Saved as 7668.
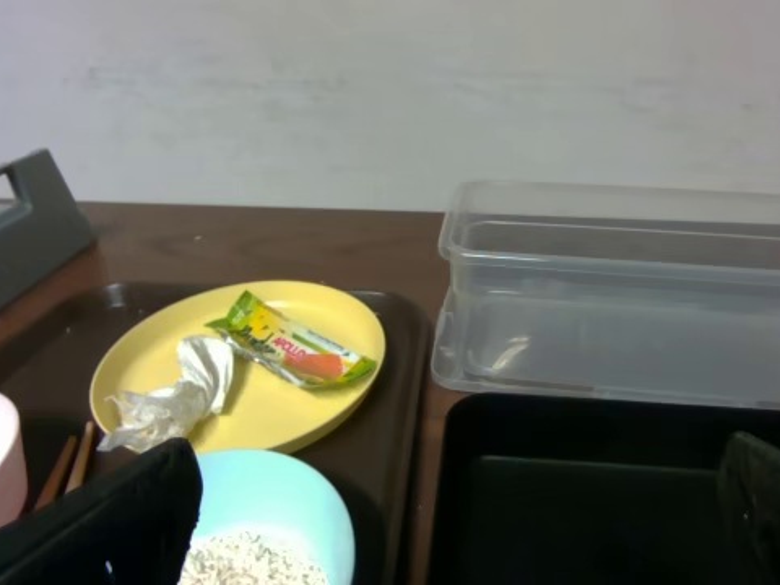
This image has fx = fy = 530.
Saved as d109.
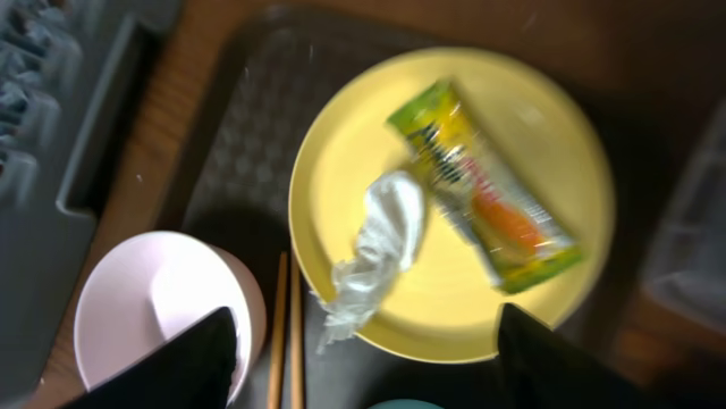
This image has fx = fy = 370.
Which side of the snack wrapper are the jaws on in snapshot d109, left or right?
left
